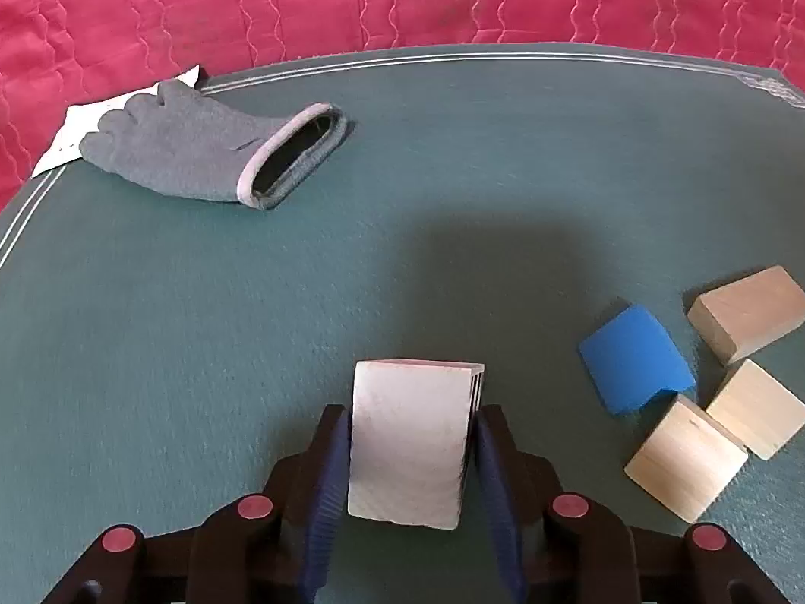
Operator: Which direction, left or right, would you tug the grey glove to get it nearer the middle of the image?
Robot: Right
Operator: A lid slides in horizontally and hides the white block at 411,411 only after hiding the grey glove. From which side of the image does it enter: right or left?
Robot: Left
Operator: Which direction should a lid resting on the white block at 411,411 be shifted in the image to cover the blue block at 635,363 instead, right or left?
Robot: Right
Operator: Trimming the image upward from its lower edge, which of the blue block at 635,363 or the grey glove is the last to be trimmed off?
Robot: The grey glove
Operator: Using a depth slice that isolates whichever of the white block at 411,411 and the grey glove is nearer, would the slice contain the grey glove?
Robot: No
